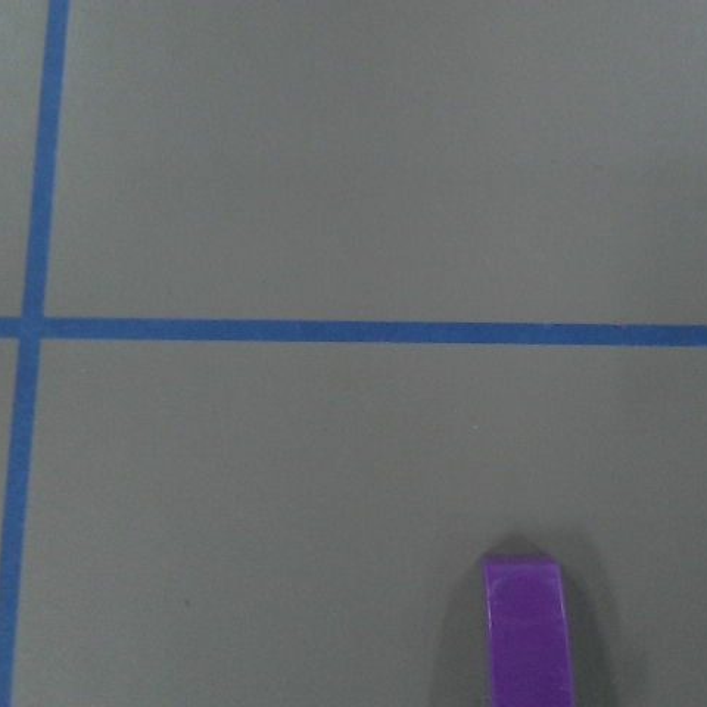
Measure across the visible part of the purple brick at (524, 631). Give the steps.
Actual span ≈ 3.1 cm
Edge pixels: (488, 634), (566, 628)
Span in the image = √((566 − 488)² + (634 − 628)²) = 78 px
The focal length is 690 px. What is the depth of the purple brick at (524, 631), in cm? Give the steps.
Depth = focal length × actual span ÷ span in the image = 690 × 3.1 ÷ 78 = 27.4 cm
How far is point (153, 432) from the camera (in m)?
0.309
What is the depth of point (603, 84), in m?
0.327
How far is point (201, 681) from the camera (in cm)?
29.8
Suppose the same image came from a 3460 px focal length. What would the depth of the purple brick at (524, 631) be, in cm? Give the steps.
Depth = focal length × actual span ÷ span in the image = 3460 × 3.1 ÷ 78 = 137.5 cm
